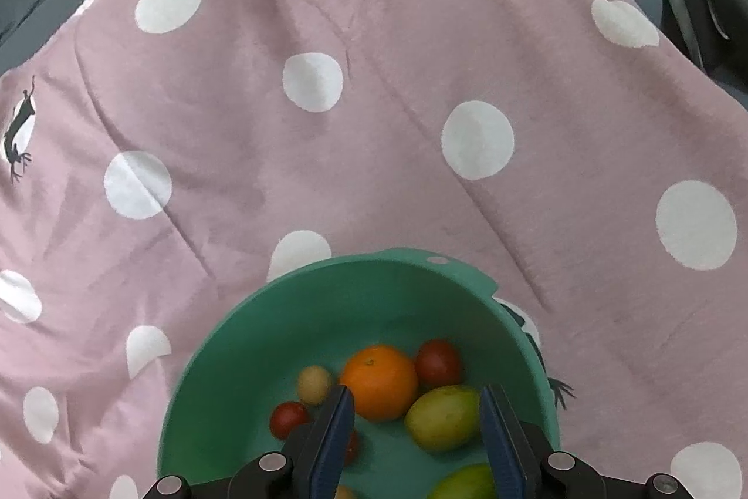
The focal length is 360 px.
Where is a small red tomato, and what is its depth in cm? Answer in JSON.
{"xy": [439, 365], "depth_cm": 19.9}
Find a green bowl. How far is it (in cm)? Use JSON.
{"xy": [403, 299], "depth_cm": 20.2}
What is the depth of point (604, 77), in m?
0.223
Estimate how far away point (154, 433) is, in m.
0.250
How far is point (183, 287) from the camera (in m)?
0.307
